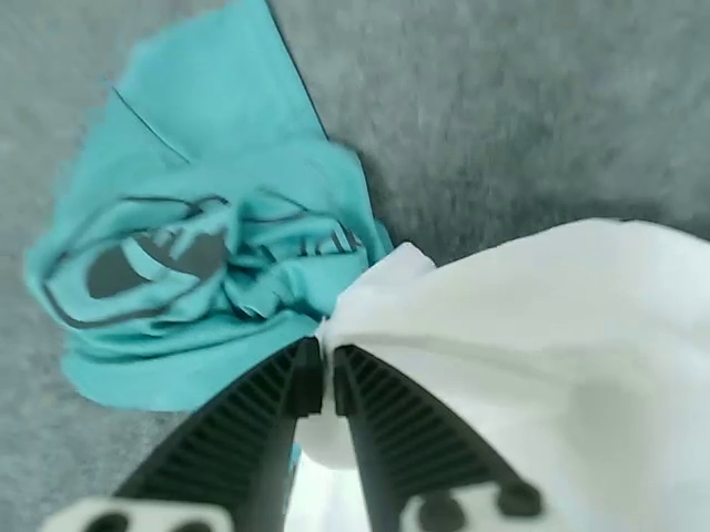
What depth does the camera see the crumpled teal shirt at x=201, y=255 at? 22.5 cm
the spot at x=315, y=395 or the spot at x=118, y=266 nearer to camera the spot at x=315, y=395
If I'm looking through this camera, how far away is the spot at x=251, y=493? 8.4 cm
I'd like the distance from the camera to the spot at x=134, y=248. 23.0 cm
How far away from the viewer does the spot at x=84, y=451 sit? 25.8 cm
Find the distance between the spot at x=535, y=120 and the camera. 22.0 cm
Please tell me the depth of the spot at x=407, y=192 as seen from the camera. 22.9 cm
